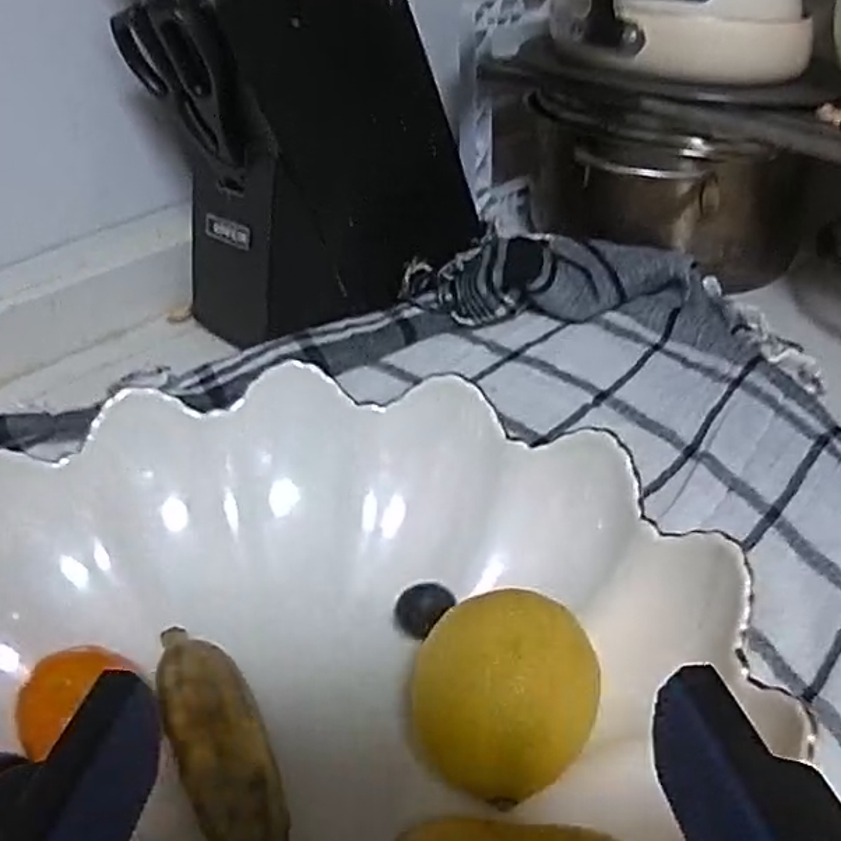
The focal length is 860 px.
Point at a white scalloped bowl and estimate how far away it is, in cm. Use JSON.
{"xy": [271, 525], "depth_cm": 31.8}
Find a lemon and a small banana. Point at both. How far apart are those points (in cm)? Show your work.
Lemon: pixel (505, 689), depth ~ 22.1 cm
Small banana: pixel (210, 714), depth ~ 24.0 cm
Difference across the image ~ 8.5 cm
Depth difference = 24.0 - 22.1 = 1.9 cm
Straight-line distance = sqrt(difference across the image**2 + depth difference**2) = sqrt(8.5**2 + 1.9**2) = 8.7 cm
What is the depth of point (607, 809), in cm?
22.8
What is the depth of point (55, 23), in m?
0.402
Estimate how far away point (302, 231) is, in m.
0.435
